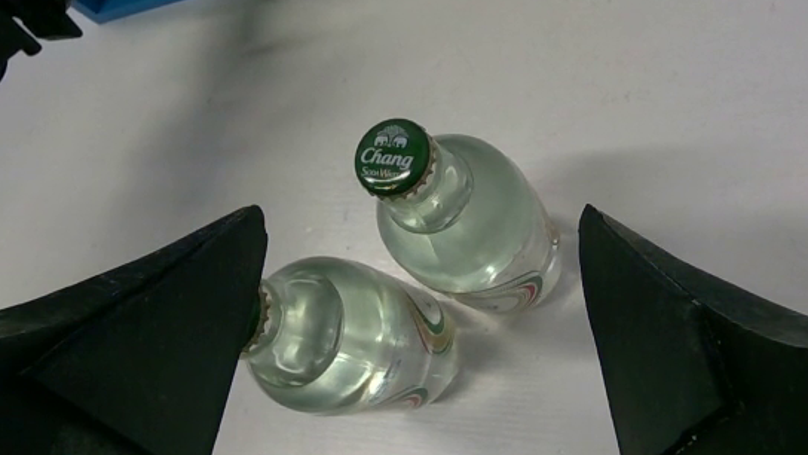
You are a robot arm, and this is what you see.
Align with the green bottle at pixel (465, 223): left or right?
right
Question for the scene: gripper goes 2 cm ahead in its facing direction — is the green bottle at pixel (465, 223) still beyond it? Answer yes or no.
Yes
